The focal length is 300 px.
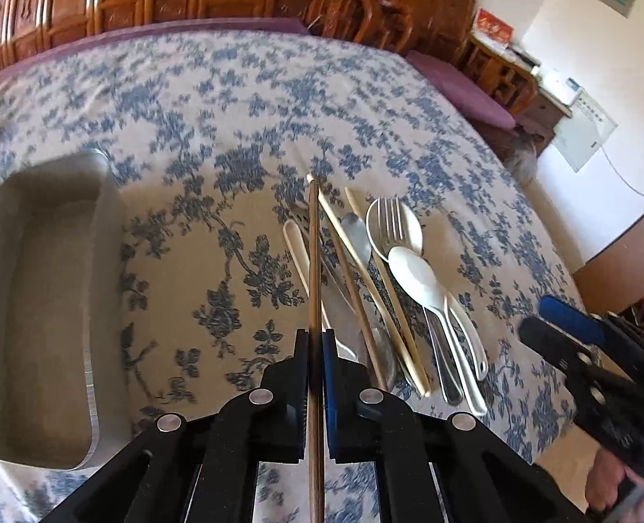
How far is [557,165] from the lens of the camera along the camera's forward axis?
1.280 m

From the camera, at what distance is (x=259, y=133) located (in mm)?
291

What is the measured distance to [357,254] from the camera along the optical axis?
23.7cm

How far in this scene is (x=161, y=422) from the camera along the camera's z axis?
0.210 ft

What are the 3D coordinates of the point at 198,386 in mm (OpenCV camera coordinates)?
(-75, 76, 159)

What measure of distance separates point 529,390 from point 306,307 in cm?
23.2

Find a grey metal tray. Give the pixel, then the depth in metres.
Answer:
[94,347], 0.109 metres

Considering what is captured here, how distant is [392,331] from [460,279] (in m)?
0.102

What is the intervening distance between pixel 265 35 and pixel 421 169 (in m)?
0.456

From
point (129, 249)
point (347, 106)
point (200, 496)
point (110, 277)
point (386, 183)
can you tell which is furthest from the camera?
point (347, 106)

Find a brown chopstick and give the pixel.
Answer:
[313, 265]

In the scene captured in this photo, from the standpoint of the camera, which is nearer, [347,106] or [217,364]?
[217,364]

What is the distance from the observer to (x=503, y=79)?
0.967 metres

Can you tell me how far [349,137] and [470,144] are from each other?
0.803ft

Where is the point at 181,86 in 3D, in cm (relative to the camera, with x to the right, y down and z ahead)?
(-18.7, -23.7, 31.5)

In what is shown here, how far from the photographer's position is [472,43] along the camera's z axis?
1.064m

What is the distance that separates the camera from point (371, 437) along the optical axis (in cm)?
6.7

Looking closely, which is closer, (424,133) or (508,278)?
(508,278)

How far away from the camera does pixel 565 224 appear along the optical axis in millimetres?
1310
